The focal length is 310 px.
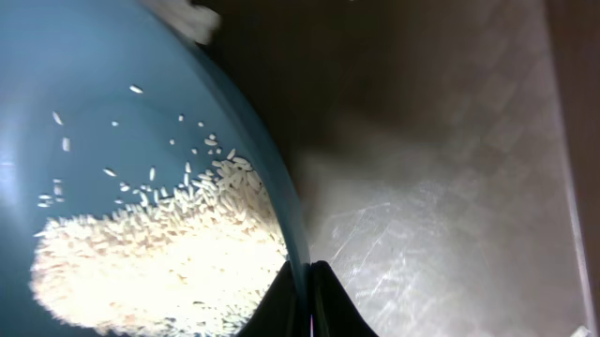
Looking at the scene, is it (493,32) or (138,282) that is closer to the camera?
(493,32)

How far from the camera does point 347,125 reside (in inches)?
5.09

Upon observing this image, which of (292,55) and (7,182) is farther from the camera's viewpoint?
(7,182)

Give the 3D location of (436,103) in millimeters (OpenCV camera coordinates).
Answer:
(54, -26, 121)

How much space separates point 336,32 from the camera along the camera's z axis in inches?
4.81

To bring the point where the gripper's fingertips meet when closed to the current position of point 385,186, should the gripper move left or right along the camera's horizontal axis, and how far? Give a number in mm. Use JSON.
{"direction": "right", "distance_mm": 37}

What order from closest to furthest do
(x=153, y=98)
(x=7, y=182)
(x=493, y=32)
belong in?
(x=493, y=32) → (x=153, y=98) → (x=7, y=182)

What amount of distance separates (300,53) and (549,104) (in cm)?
9.8

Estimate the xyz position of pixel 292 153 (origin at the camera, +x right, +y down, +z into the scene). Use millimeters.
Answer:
(-4, -7, 135)

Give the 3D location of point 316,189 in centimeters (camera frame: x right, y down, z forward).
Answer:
(0.6, 0.9, 13.7)

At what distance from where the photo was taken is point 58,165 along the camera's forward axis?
152 millimetres

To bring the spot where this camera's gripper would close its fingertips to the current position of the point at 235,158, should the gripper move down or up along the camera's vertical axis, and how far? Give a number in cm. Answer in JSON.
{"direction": "up", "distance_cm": 3.8}

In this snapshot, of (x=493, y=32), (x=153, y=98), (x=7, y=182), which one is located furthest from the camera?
(x=7, y=182)

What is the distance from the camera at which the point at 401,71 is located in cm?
12.1

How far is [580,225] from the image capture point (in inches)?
4.76

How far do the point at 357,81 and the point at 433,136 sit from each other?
3.8cm

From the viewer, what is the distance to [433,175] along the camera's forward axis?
12.7cm

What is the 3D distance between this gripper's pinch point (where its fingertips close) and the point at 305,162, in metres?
0.055

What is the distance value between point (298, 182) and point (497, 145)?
8.3 cm

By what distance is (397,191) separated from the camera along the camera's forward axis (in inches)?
5.17

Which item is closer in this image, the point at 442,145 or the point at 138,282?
the point at 442,145

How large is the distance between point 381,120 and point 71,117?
0.477 ft

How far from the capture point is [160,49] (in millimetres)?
126

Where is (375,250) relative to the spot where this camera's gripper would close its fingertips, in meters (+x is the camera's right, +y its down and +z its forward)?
(0.034, 0.003, 0.043)

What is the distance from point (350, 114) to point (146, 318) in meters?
0.142

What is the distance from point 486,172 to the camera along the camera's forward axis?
0.404ft
